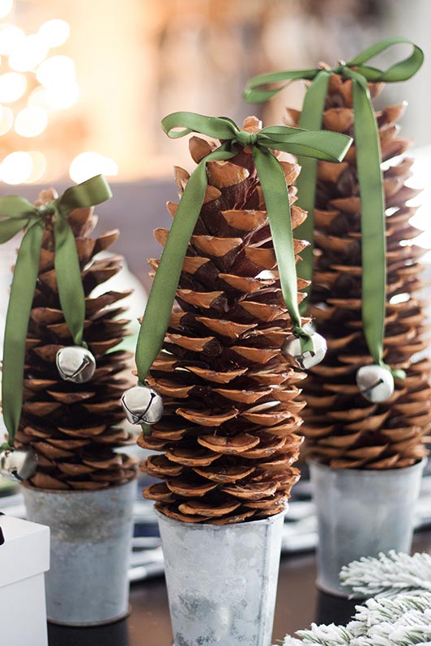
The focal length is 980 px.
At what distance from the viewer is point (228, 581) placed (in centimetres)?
62

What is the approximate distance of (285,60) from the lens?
137 inches

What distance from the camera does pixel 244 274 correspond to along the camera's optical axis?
2.05ft

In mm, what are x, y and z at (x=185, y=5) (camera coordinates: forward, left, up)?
(3758, 116, 1205)

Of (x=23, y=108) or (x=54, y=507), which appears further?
(x=23, y=108)

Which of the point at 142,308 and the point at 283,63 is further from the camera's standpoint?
the point at 283,63

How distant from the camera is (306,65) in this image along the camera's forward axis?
3.42m

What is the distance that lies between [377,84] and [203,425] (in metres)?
0.33

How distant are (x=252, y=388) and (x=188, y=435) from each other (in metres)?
0.05

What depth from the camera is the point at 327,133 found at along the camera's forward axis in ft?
2.01

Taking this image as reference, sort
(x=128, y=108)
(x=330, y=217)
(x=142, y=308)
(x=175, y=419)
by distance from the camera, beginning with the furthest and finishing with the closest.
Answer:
1. (x=128, y=108)
2. (x=142, y=308)
3. (x=330, y=217)
4. (x=175, y=419)

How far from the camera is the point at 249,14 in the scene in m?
3.53

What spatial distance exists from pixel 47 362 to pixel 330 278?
0.74 feet

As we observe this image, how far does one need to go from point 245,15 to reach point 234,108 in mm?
322

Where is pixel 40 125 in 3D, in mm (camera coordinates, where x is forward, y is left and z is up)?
(3572, 637, 715)

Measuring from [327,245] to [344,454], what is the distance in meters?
0.16

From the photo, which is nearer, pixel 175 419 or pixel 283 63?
pixel 175 419

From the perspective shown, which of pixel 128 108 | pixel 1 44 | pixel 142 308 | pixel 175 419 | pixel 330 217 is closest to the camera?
pixel 175 419

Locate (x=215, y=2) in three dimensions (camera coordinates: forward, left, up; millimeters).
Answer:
(3648, 2, 1178)

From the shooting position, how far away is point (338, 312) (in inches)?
29.9

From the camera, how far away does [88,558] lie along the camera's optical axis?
70 centimetres

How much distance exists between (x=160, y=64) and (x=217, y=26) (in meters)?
0.34

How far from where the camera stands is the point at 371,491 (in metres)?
0.76
